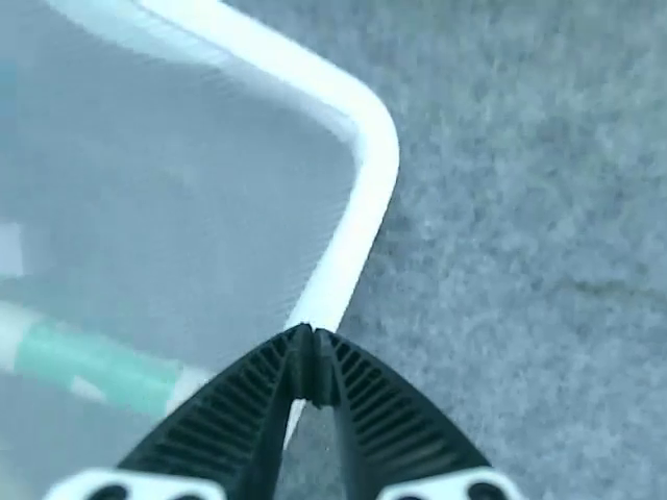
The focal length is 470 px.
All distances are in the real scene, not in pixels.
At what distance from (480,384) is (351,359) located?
0.065 meters

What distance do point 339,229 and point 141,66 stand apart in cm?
7.8

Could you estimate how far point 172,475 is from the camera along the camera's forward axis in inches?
3.01

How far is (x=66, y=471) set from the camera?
15.6 cm

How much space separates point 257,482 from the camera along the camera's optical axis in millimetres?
86

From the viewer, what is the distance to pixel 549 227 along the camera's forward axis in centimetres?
14.7

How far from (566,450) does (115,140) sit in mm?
179

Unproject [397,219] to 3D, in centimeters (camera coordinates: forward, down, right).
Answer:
(14.8, -1.0, 1.6)

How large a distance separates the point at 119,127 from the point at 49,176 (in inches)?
1.13

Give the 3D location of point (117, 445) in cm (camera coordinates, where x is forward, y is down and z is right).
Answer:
(15.4, 6.4, -7.5)

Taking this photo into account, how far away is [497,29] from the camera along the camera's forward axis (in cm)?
13.8

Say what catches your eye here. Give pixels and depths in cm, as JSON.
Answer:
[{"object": "pouch", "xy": [366, 178], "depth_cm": 14.2}, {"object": "marker", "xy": [95, 366], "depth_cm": 15.9}]

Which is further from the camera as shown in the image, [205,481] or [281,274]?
[281,274]

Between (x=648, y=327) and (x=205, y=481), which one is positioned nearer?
(x=205, y=481)

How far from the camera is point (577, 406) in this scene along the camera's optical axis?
0.156m

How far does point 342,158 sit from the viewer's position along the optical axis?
0.477 ft

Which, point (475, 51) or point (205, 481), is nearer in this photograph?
point (205, 481)

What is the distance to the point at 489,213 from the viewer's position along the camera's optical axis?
14.7cm
